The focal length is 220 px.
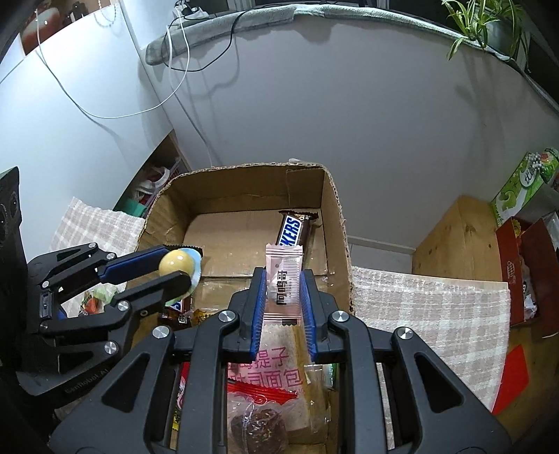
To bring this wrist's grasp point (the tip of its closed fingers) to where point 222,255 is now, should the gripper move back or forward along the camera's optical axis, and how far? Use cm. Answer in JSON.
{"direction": "forward", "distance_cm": 7.6}

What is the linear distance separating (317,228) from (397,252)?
31.77 inches

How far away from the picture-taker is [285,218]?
0.19 m

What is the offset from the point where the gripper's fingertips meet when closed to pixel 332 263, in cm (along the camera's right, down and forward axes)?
(4.0, -0.2, 3.9)

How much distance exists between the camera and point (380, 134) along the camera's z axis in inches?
17.26

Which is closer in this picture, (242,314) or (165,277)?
(242,314)

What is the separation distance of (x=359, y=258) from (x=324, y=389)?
32.40 inches

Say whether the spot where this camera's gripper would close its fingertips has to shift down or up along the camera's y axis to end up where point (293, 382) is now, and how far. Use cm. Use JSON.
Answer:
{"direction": "down", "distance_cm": 6.2}

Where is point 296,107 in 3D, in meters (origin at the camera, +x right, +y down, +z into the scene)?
(0.036, -0.262, 0.452)

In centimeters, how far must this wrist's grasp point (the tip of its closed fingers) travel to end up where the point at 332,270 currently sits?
5.4

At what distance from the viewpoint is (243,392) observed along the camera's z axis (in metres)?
0.10

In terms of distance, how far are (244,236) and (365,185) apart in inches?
19.33

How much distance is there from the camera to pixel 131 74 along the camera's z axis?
37.8 cm

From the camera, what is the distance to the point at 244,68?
39.2cm

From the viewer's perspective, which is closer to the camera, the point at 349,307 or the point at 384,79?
the point at 349,307

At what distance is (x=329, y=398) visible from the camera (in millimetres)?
117

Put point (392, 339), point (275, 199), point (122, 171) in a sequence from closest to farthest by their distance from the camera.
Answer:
point (392, 339) < point (275, 199) < point (122, 171)

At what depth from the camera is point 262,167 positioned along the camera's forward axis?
0.611 ft

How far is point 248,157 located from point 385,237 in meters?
0.60

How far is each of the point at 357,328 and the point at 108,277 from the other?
14.9 cm

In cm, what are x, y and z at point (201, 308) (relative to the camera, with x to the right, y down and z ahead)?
(-7.3, 8.1, 17.8)

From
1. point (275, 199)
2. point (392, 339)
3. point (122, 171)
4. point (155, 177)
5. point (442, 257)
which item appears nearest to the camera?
point (392, 339)

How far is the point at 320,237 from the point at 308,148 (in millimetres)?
403

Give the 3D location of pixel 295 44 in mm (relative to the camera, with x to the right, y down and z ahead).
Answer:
(28, -348, 318)

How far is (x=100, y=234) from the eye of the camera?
248 millimetres

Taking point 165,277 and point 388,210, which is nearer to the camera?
point 165,277

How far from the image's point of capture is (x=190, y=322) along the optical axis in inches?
6.40
